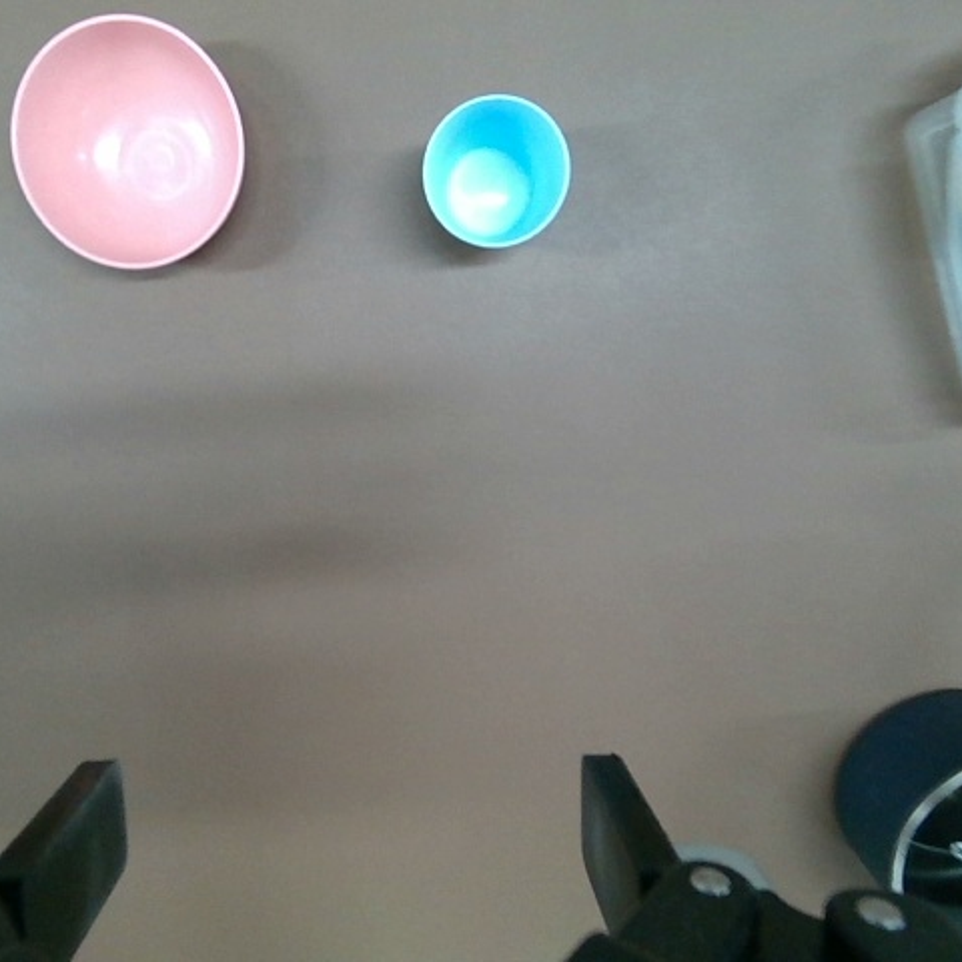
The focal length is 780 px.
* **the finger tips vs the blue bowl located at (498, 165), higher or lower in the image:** lower
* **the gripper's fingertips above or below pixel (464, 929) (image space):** above
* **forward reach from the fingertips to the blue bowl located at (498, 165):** 34.2 cm
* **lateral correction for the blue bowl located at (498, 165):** right
